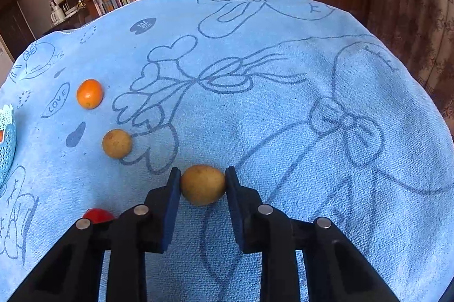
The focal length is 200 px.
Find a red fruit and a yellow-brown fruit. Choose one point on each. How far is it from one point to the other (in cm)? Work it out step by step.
Red fruit: pixel (98, 215), depth ≈ 11.2 cm
Yellow-brown fruit: pixel (203, 188), depth ≈ 10.7 cm
Gap across the image ≈ 7.9 cm
Depth gap = 11.2 - 10.7 = 0.5 cm
Straight-line distance = √(gap across the image² + depth gap²) = √(7.9² + 0.5²) = 7.9 cm
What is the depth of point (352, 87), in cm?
14.6
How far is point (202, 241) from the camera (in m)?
0.11
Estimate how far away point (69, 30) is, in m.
0.48
